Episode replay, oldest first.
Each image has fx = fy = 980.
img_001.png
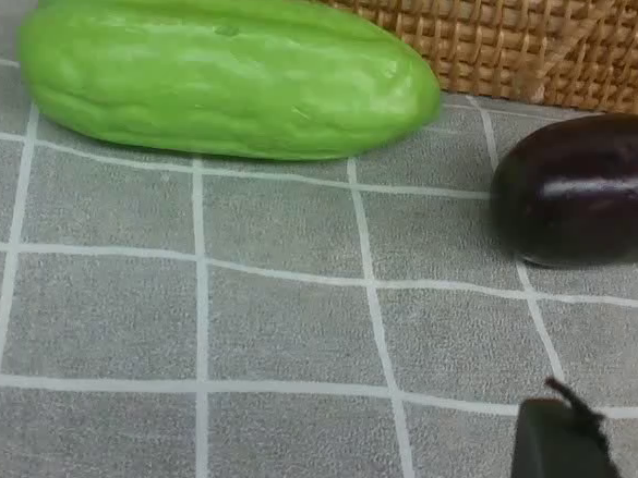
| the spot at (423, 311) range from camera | 10.9 inches. |
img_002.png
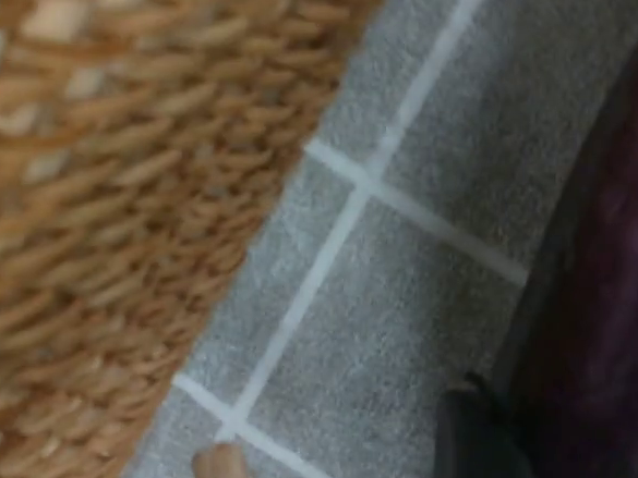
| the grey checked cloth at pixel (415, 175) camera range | 5.5 inches. |
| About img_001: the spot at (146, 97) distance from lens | 10.3 inches. |
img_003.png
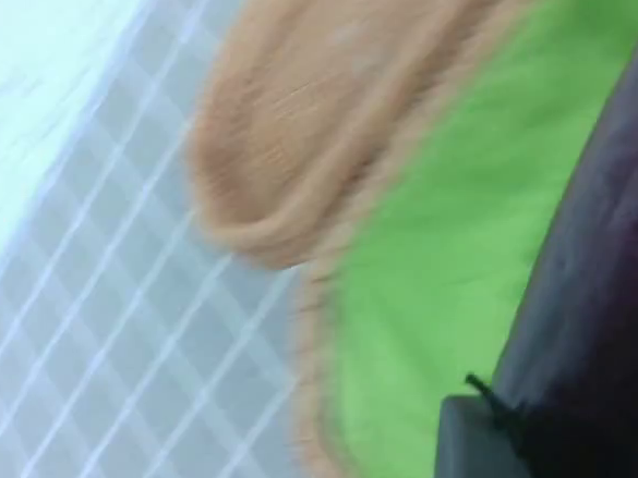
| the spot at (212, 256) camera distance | 20.5 inches. |
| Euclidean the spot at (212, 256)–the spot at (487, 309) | 9.9 inches. |
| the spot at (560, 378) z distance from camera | 4.0 inches. |
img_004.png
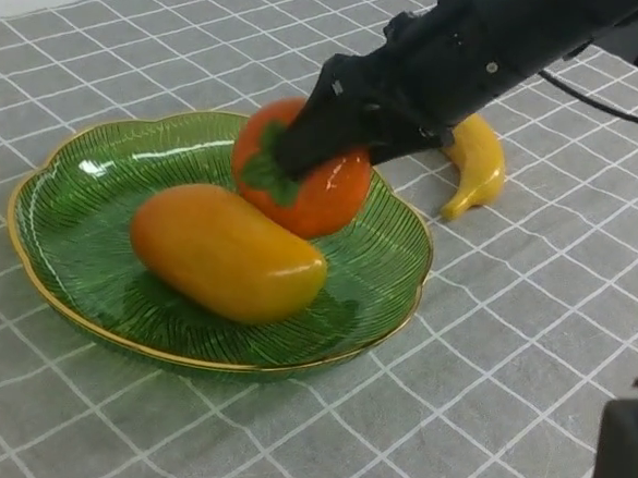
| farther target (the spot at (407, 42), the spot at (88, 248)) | The spot at (88, 248). |
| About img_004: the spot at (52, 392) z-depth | 20.9 inches. |
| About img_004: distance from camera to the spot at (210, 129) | 28.0 inches. |
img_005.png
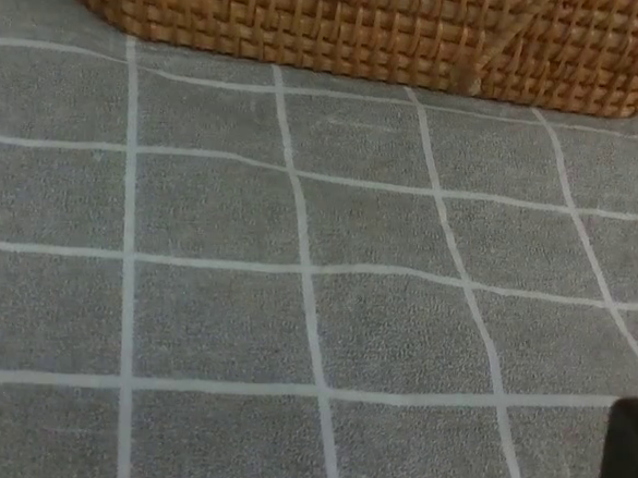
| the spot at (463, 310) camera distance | 11.2 inches. |
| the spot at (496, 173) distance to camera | 13.2 inches. |
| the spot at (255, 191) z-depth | 11.5 inches. |
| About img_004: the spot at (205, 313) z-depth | 23.7 inches. |
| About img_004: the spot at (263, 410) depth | 21.5 inches. |
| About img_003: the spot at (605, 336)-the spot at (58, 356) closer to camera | The spot at (605, 336). |
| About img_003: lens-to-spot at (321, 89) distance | 15.1 inches. |
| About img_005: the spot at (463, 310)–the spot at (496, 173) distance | 2.7 inches. |
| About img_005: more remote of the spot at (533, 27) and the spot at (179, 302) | The spot at (533, 27). |
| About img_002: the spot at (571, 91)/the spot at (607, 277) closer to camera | The spot at (607, 277). |
